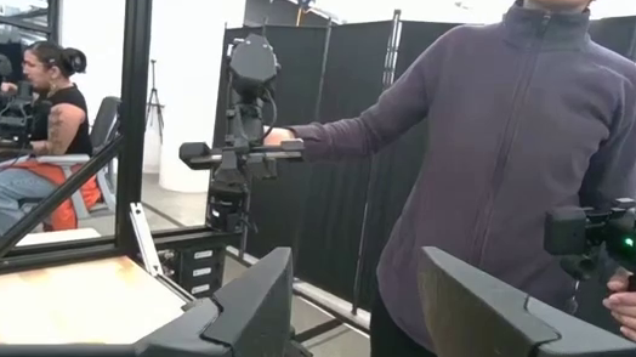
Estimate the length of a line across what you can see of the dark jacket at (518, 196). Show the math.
True size ≈ 45.2 cm
Opposite edges: (436, 42), (570, 294)
Size in pixels = sqrt((570 - 436)^2 + (294 - 42)^2) = 285 px
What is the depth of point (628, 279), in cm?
40.2
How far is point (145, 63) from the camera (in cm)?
70.3
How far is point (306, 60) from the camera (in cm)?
236.8
